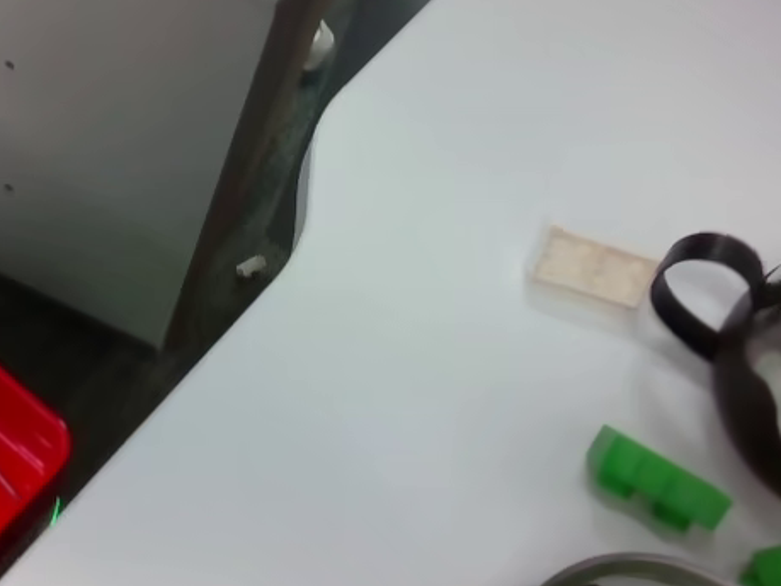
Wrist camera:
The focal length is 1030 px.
Q1. The green block at x=623, y=465 — how wide is it in reality, in centimeters? Round it. Just the number.
A1. 1

Q2. Camera-to-green block at x=623, y=465 range, in centimeters? Round it. Just the number.
A2. 26

